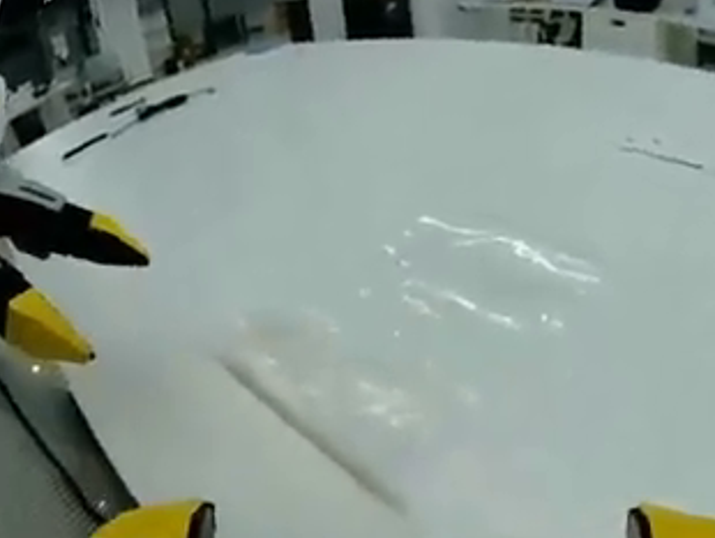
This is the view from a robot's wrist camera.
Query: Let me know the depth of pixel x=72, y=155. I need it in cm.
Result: approx. 93.5 cm
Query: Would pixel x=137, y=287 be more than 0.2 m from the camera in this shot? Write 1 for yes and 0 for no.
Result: 1
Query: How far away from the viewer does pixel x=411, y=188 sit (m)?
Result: approx. 0.478 m
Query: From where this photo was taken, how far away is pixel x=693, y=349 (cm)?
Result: approx. 24.2 cm
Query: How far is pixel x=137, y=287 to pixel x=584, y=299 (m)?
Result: approx. 0.371 m
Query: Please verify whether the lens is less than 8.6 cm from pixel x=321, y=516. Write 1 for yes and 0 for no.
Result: 0
